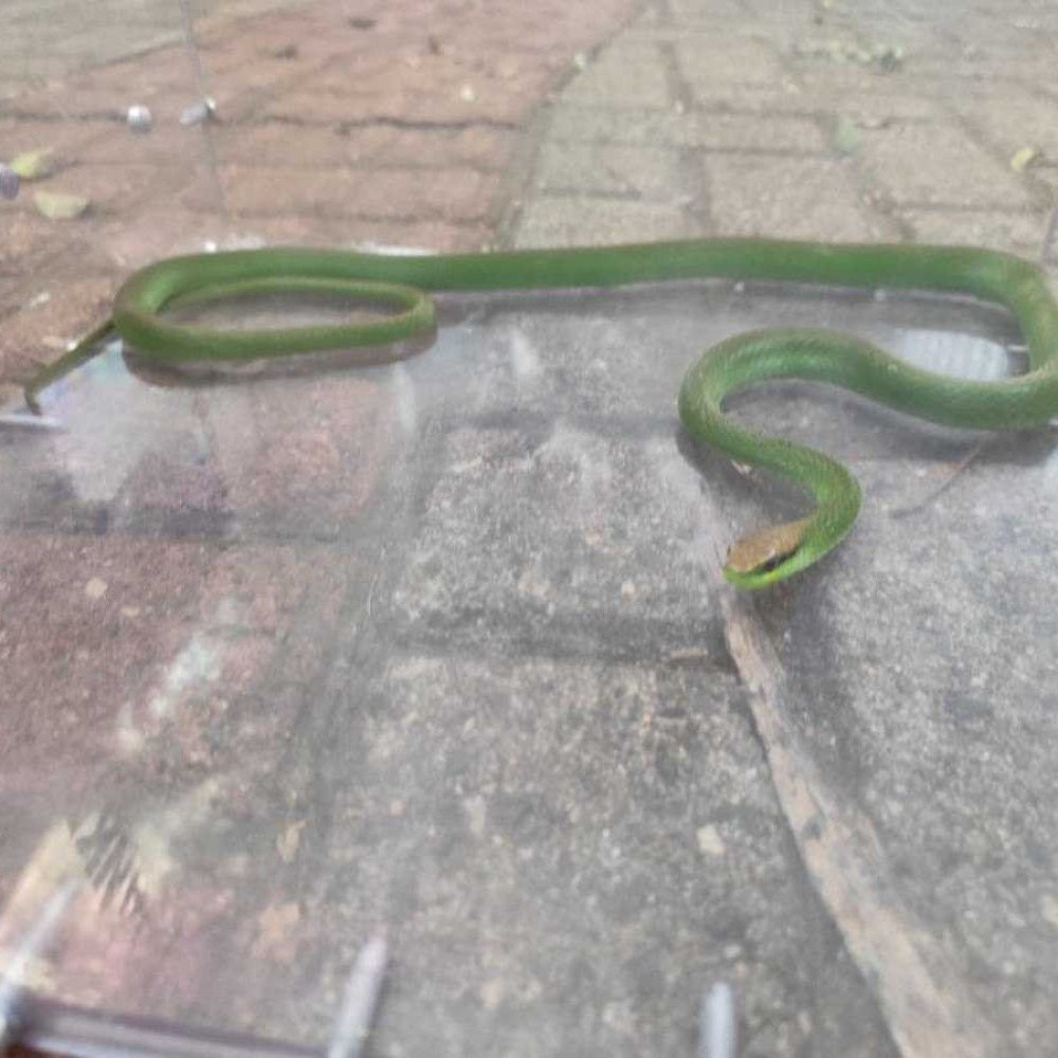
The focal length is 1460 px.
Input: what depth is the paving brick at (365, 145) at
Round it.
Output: 34 inches
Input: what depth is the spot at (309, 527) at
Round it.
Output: 22 inches
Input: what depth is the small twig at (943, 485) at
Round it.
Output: 23 inches
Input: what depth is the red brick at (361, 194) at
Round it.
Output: 32 inches
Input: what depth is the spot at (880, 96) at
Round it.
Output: 35 inches
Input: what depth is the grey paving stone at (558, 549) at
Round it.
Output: 22 inches
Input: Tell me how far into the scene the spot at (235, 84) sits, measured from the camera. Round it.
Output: 34 inches
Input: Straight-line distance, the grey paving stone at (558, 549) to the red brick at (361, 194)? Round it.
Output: 14 inches
